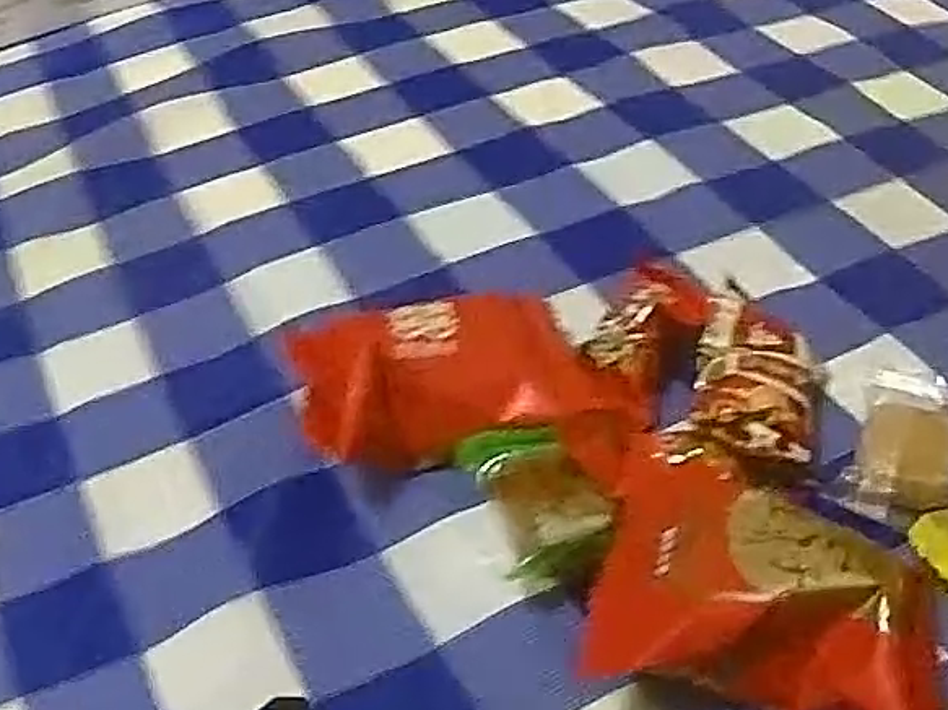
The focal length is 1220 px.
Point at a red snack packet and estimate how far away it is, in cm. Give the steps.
Location: (727, 587)
Edge pixels: (610, 551), (931, 627)
Apparent size = √((931 - 610)² + (627 - 551)²) = 330 px
Actual size ≈ 6.1 cm
Depth = focal length × actual size / apparent size = 1220 × 6.1 / 330 = 22.6 cm
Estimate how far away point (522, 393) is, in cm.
25.9
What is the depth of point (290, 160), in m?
0.37
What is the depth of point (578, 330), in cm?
30.6
